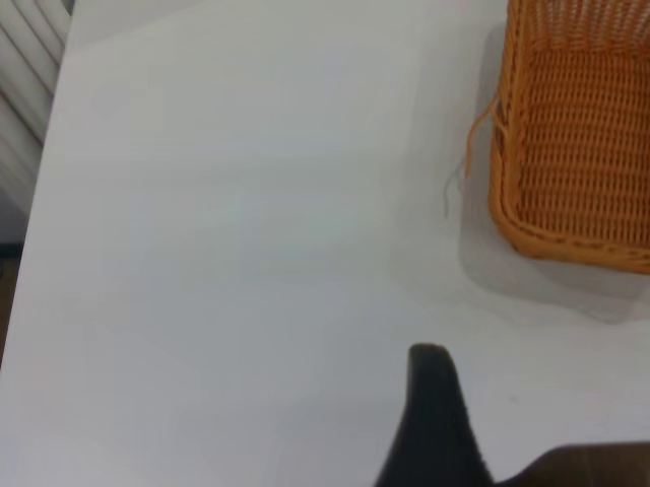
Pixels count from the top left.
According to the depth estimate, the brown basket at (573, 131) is 58 centimetres from the camera.
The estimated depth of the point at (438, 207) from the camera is 57 centimetres.
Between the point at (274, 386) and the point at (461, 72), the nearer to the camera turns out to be the point at (274, 386).
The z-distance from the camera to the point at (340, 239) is 55 centimetres.
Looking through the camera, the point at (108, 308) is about 53 centimetres away.
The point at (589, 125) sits 58 centimetres from the camera.
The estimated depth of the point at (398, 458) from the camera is 9 centimetres.
